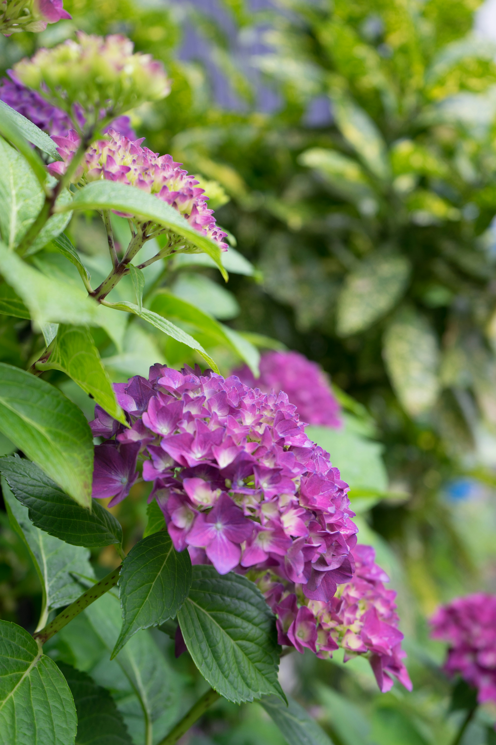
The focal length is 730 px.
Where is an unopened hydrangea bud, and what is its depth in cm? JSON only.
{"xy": [94, 76], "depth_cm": 33.8}
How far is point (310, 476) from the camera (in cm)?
38.9
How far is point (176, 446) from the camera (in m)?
0.363
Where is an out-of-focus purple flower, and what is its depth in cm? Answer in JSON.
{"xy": [142, 177], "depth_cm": 39.8}
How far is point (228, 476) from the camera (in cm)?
36.7
